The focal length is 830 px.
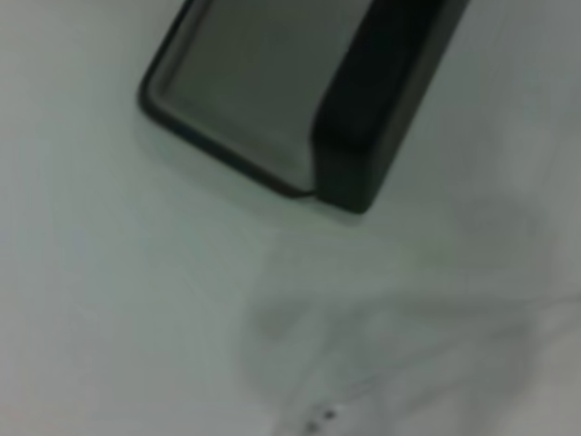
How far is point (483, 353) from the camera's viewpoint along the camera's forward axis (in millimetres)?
236

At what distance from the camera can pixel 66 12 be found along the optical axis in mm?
259

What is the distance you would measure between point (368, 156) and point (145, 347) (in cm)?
8.8

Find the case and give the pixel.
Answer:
[336, 41]

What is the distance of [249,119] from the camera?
0.828ft

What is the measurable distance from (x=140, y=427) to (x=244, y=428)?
0.094ft

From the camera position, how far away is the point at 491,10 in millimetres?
262

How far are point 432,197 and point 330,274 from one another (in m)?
0.038

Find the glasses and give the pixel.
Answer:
(427,383)

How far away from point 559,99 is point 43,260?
0.532ft

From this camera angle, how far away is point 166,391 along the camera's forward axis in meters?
0.231

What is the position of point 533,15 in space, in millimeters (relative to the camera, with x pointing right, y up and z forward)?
(76, 63, 262)

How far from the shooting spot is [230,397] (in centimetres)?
23.1

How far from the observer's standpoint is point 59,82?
253mm

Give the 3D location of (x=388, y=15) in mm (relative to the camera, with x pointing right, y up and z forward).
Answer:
(23, 47, 191)

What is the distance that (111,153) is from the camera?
0.248 meters
